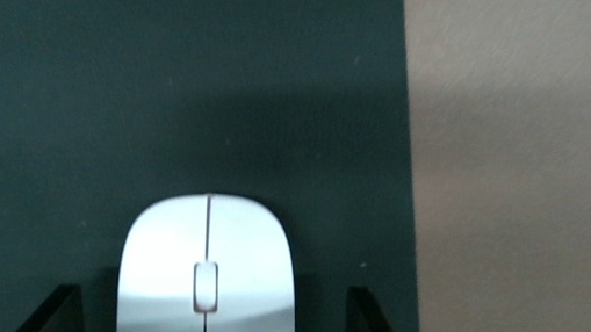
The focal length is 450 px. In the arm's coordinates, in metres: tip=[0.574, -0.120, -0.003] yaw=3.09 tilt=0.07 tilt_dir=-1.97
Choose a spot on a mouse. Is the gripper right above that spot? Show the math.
Mouse: at (204, 307)
Spot straight below the gripper: (214, 313)
Gap right in the image ≈ -0.002 m
Gap up in the image ≈ 0.011 m
Image right, in the arm's axes = (cos(yaw), sin(yaw)) = (cos(3.09), sin(3.09)) = (-0.999, 0.052)
Image up, in the arm's axes = (-sin(yaw), cos(yaw)) = (-0.052, -0.999)
Move = gap right × image right + gap up × image up = -0.002 × (-0.999, 0.052) + 0.011 × (-0.052, -0.999) = (0.001, -0.011) m
Goal = tip + move = (0.574, -0.120) + (0.001, -0.011) = (0.575, -0.131) m
Length of the move = √(0.001² + (-0.011)²) = 0.011 m
Lined up (within 0.02 m)? 0.011 < 0.02, so yes
